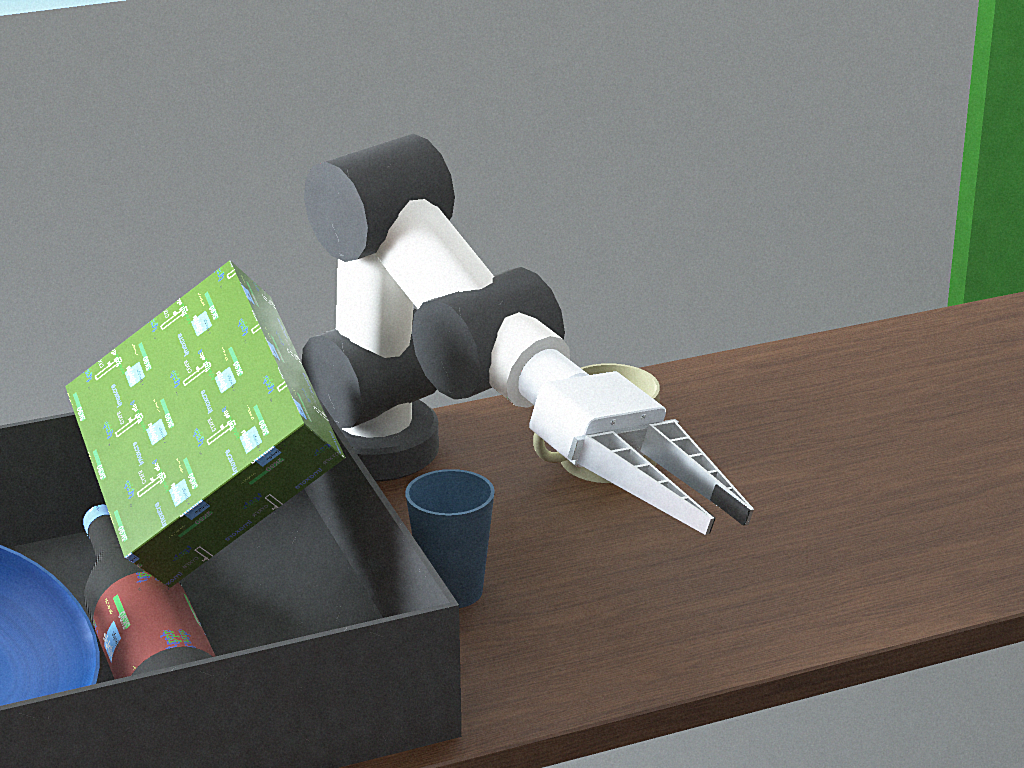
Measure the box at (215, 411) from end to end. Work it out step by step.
Physical size ~ 18.9 cm
Edge pixels: (103, 496), (296, 352)
Size in pixels = sqrt((296 - 103)**2 + (496 - 352)**2) = 241 px
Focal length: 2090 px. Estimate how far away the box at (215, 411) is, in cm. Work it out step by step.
Depth = focal length * physical size / size in pixels = 2090 * 18.9 / 241 = 163.9 cm
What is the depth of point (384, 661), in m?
1.524
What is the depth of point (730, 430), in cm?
199.9
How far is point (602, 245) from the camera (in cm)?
464.0
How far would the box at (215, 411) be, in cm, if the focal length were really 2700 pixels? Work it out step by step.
Depth = focal length * physical size / size in pixels = 2700 * 18.9 / 241 = 211.7 cm
